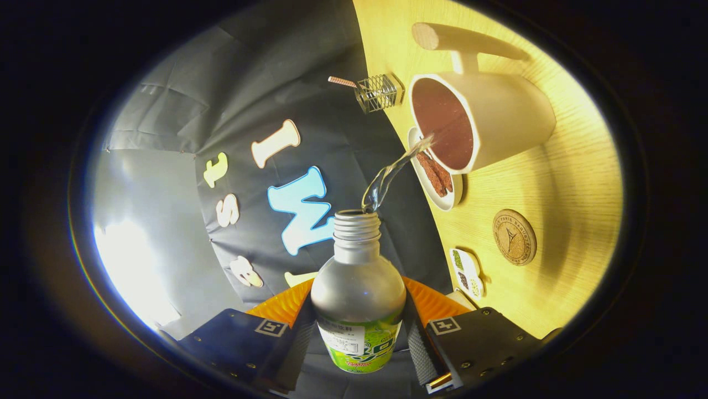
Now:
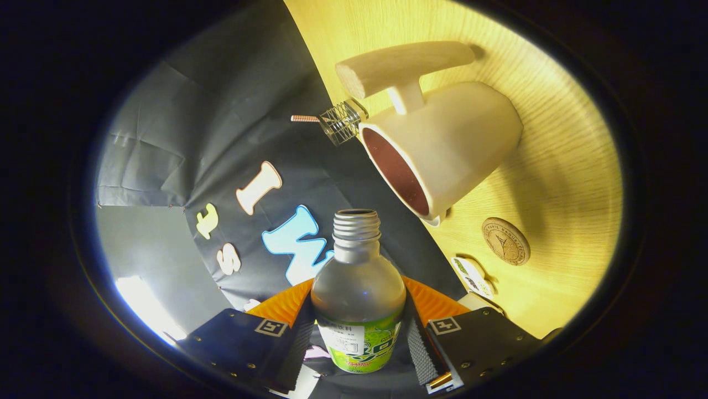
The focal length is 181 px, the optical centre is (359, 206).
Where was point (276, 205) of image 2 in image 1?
[289, 163]
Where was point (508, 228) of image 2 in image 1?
[521, 222]
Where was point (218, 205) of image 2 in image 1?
[231, 155]
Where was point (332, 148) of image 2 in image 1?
[358, 118]
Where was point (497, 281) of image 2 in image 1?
[490, 281]
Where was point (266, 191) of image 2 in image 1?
[283, 147]
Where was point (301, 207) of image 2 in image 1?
[313, 168]
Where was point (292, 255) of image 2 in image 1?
[293, 214]
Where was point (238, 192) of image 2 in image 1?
[253, 144]
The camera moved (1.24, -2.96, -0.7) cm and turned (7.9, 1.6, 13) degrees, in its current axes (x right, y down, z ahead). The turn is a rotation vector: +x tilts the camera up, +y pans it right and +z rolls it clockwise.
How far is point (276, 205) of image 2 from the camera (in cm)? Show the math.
Same point in image 1: (289, 163)
Lens distortion: too large to triangulate
Depth ≈ 72.5 cm
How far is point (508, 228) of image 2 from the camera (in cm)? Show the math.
Same point in image 1: (521, 222)
Lens distortion: too large to triangulate
Depth ≈ 15.4 cm
